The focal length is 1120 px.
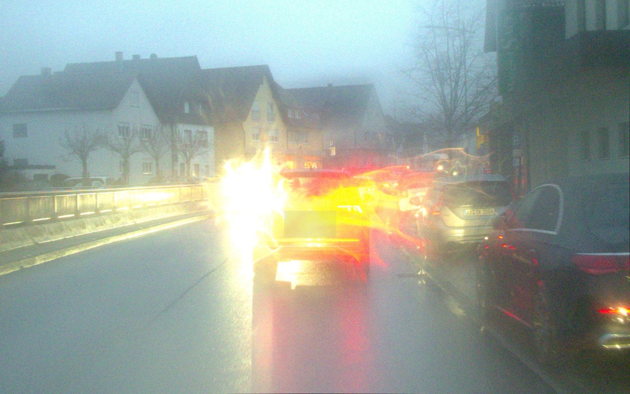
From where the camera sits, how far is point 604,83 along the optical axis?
2337 centimetres

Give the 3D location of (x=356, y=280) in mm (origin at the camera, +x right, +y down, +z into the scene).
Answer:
(629, 1262, 16327)

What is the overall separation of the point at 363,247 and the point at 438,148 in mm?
8920

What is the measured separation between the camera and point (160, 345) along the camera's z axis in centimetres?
1018

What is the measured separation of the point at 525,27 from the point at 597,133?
42.2ft

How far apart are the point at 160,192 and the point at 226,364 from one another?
87.6 ft

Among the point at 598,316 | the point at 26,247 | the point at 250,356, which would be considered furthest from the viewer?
the point at 26,247

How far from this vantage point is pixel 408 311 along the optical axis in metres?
12.6

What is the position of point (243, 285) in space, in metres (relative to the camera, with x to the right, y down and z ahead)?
(-1.00, 1.31, 16.08)

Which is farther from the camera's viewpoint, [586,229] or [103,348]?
[103,348]

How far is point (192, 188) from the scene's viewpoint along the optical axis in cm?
4065

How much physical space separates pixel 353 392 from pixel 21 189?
17591mm

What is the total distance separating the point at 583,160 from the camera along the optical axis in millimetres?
25397

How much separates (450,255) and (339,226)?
3.52m

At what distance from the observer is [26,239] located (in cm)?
2079

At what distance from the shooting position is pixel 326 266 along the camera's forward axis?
1621cm

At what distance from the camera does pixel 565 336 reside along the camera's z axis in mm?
8092

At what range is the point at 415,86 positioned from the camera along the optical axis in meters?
24.2

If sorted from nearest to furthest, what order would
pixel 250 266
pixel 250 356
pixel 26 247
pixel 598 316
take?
pixel 598 316 → pixel 250 356 → pixel 250 266 → pixel 26 247

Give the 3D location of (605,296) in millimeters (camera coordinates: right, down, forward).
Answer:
(1957, 691, 7526)

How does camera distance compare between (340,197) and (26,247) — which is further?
(26,247)

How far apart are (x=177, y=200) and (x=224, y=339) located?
2804 centimetres
